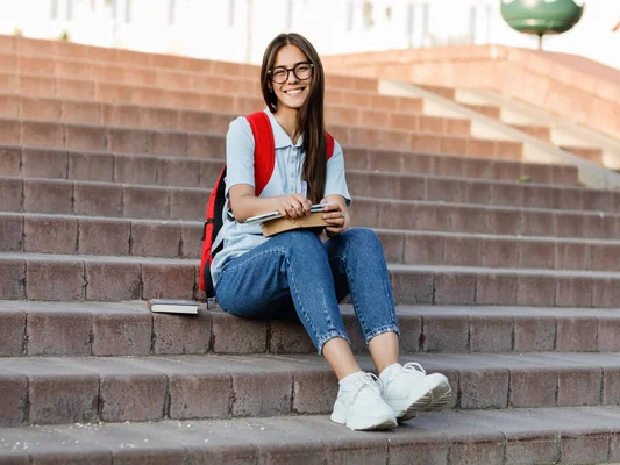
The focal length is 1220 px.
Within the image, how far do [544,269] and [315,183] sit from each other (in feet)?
7.87

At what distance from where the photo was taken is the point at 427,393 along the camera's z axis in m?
4.16

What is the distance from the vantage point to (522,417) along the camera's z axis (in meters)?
4.91

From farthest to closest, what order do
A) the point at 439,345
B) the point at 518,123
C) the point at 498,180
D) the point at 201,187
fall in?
the point at 518,123 > the point at 498,180 > the point at 201,187 > the point at 439,345

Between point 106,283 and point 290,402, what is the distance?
1039mm

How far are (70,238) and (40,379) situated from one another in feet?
4.96

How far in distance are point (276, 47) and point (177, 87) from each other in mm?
4312

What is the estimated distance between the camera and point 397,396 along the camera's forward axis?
4264 millimetres

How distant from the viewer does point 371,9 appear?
1427 cm

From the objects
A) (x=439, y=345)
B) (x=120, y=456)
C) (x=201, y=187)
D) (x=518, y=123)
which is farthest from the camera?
(x=518, y=123)

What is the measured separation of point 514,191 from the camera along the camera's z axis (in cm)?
781

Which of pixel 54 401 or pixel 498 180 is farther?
pixel 498 180

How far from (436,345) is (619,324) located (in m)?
1.13

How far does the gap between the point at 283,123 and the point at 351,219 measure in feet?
6.27

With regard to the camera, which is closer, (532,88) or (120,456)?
(120,456)

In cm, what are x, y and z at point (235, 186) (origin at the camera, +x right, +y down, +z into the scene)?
(-29, -18, 470)

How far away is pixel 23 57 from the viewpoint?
337 inches

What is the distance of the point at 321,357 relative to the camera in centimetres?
497

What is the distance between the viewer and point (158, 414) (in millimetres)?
4323

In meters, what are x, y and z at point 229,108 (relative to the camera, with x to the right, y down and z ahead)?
(-0.57, -0.87, 8.64)

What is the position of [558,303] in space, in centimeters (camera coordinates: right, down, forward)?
(129, 37, 632)

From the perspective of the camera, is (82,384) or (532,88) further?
(532,88)

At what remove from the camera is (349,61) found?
12.2m
